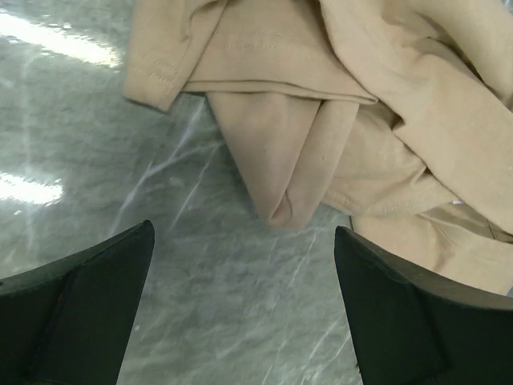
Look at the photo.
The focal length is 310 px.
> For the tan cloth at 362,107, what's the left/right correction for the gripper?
About 0.073 meters right, I think.
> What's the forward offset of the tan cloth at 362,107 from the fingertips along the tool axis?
Something like 0.089 meters.
